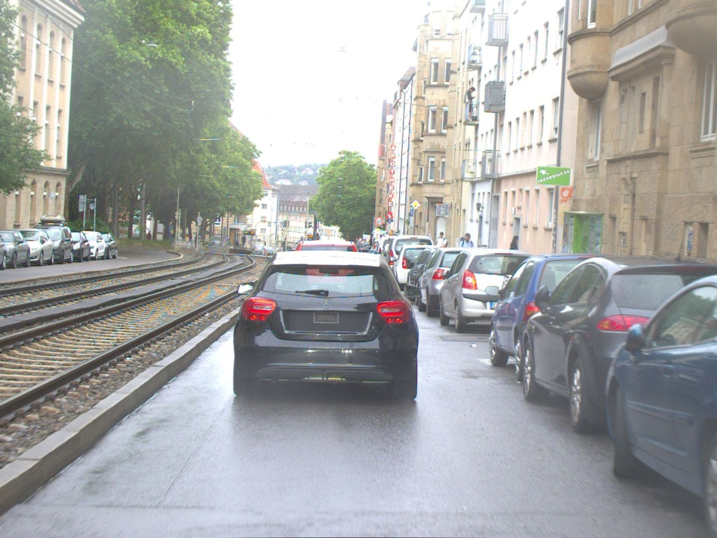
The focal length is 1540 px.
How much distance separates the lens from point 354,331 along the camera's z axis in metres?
13.9

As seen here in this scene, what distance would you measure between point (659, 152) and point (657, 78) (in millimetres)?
2841

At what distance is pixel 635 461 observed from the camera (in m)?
9.90

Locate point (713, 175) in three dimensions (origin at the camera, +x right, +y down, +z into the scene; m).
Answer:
(6.44, -1.68, 27.91)

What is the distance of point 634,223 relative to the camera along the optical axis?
1367 inches

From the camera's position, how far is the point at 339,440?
38.5ft

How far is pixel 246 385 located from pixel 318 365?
2.26 ft

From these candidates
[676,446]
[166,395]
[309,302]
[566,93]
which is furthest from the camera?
[566,93]

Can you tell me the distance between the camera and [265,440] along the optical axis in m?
11.6

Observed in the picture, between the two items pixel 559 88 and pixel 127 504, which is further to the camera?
pixel 559 88

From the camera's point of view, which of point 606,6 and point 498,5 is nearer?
point 606,6

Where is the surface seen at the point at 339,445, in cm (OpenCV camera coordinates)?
(-14, 132, 1159)

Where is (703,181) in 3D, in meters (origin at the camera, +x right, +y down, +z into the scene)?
(6.43, -1.62, 28.65)

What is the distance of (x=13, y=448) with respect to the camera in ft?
35.9

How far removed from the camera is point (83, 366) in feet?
59.5

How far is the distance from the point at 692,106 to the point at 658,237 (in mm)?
3382

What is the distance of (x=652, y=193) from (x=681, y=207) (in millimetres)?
2468

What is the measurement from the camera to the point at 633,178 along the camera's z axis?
34846 mm

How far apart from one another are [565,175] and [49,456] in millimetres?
33941

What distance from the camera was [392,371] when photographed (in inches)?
547

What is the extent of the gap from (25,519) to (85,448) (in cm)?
227

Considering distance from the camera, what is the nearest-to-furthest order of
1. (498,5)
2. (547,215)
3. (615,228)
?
(615,228) → (547,215) → (498,5)
